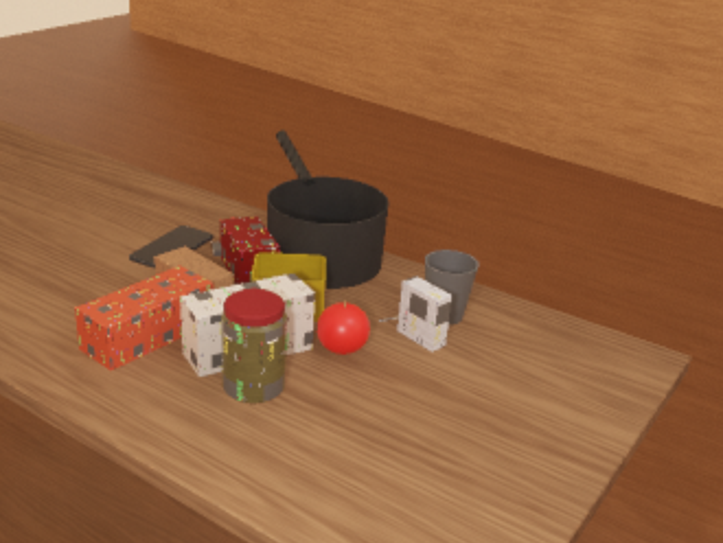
What's farther from the viewpoint: the phone at column 169, row 241 or the jar at column 253, row 344?
Answer: phone
Distance from camera: which is greater, the pot at column 329, row 204 or the surface at column 299, row 333?
Answer: pot at column 329, row 204
Determine the distance from the box at column 244, row 246 to the phone at column 169, row 241. Report lengths in m. Digits only.
Answer: 0.21
